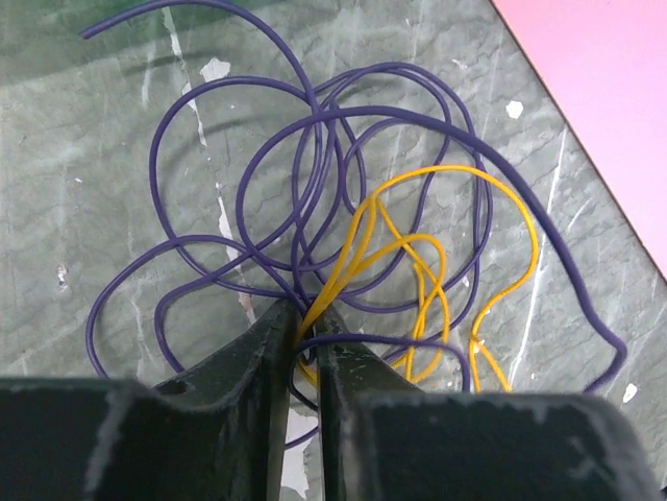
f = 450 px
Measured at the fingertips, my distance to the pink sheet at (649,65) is 18.1 centimetres.
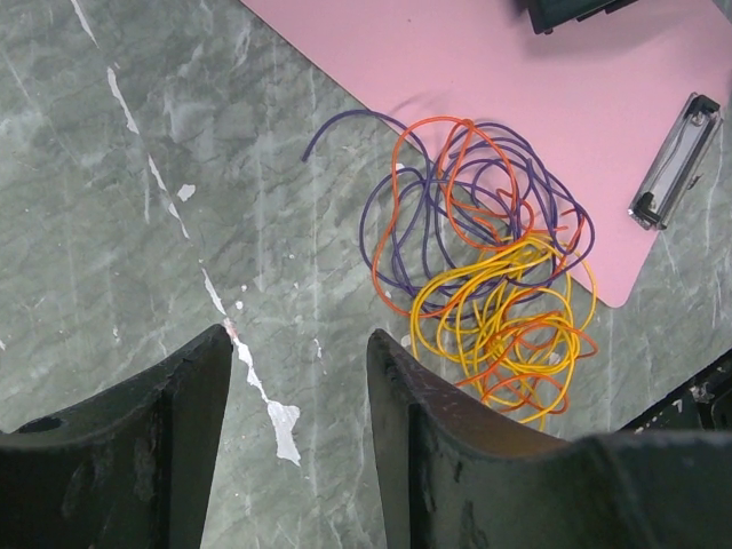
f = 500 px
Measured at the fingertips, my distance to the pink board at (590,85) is 27.1 centimetres.
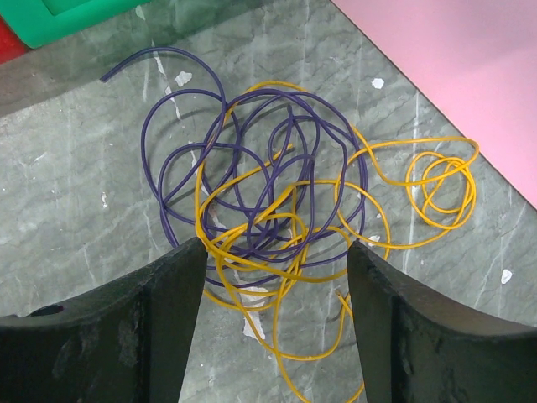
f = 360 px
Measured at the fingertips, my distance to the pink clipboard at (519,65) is 21.6 centimetres.
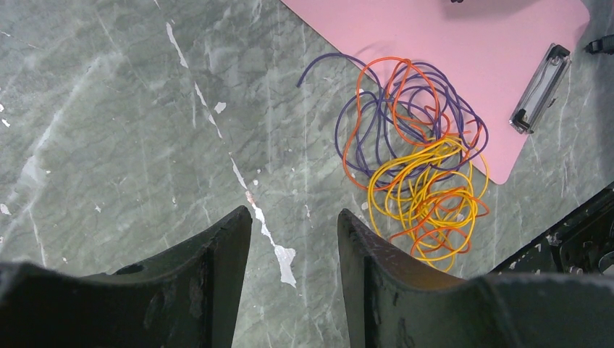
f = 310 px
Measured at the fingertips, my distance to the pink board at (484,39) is 26.8 centimetres.
